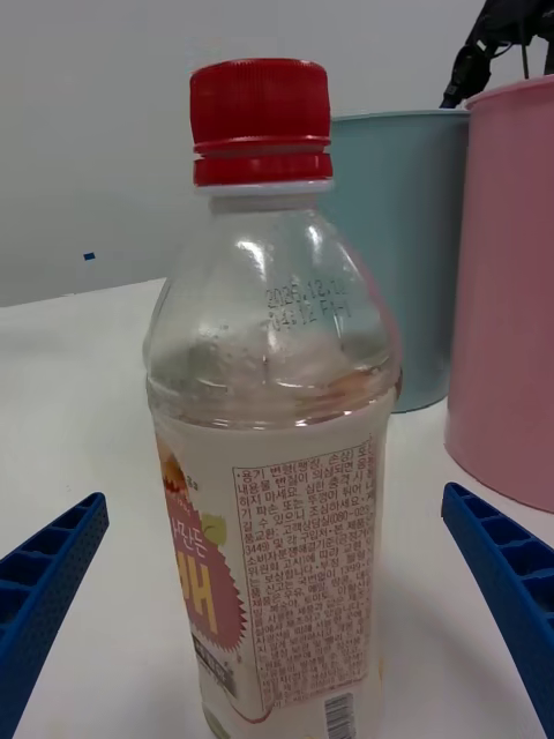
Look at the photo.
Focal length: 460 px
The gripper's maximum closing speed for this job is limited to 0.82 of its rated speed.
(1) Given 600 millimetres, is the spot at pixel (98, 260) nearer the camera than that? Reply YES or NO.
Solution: NO.
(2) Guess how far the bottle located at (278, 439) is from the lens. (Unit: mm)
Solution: About 96 millimetres.
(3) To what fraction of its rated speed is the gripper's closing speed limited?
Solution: 0.82 of rated speed
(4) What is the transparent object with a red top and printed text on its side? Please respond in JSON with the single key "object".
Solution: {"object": "plastic bottle"}
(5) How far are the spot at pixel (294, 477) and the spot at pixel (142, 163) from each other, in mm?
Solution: About 1443 millimetres.
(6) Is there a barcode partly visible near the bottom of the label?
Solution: Yes, part of a barcode is visible near the bottom of the label.
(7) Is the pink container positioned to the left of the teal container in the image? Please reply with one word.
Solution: No
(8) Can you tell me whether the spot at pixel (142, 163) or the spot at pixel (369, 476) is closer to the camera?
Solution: The spot at pixel (369, 476).
